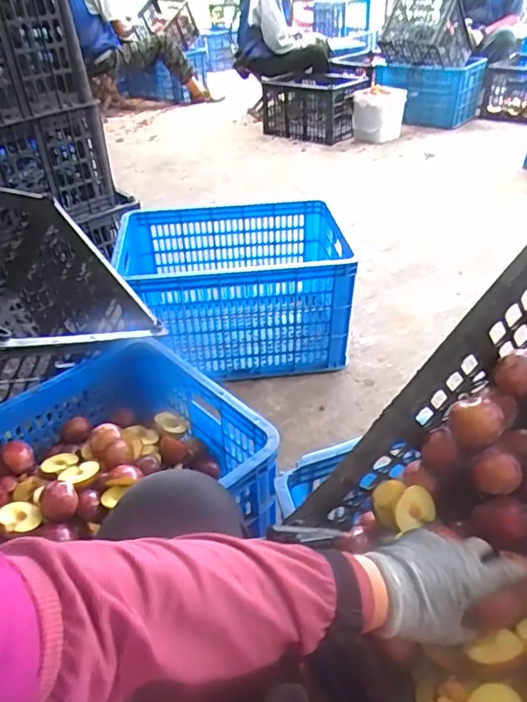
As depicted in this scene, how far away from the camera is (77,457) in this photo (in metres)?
0.798

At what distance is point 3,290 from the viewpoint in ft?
4.027

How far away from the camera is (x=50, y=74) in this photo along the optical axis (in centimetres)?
107.0

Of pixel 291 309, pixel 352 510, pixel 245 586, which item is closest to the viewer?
pixel 245 586

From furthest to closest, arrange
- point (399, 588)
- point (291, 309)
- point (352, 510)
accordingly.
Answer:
point (291, 309) > point (352, 510) > point (399, 588)

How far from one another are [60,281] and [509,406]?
1.001 m

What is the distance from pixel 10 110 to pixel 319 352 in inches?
32.34

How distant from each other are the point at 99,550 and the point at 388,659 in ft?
1.151

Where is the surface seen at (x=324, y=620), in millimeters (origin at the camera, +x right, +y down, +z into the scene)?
(45, 197, 386)

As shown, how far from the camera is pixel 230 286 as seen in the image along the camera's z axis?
1.110 metres

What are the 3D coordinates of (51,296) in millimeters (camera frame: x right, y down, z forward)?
(-503, -131, 1233)

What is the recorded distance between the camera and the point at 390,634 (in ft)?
1.370

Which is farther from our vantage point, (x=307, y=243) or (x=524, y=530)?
(x=307, y=243)

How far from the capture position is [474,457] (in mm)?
579

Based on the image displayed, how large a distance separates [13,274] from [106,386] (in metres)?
0.510

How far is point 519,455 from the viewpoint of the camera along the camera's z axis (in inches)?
23.49

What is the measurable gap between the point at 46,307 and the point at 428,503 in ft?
3.317

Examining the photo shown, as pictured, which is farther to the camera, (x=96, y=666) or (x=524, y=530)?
(x=524, y=530)

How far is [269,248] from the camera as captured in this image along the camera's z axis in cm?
144.0

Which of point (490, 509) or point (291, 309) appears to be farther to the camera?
point (291, 309)

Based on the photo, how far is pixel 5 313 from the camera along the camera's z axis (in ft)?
3.894

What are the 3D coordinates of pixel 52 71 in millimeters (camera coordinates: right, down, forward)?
(-437, -579, 1067)

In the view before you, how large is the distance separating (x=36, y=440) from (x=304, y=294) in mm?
607
